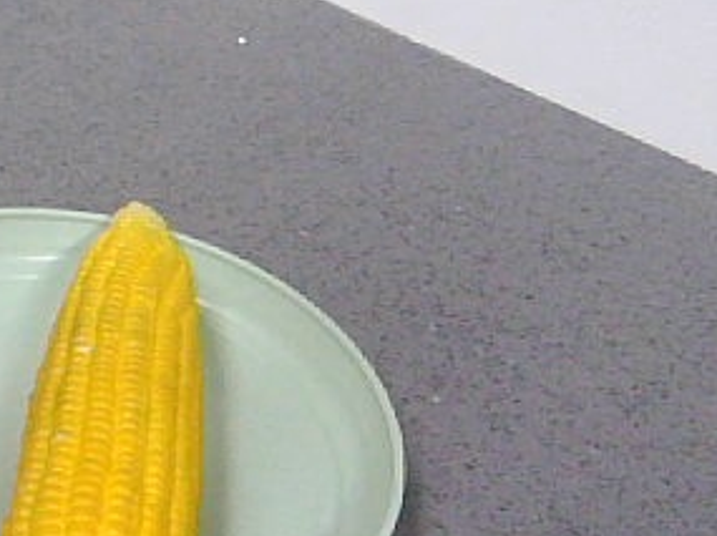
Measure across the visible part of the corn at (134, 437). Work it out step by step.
Actual size ≈ 4.7 cm
Edges: (25, 429), (201, 442)
Size in pixels = √((201 − 25)² + (442 − 429)²) = 176 px
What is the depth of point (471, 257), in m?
0.482
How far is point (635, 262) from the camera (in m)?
0.500
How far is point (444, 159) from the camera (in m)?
0.534
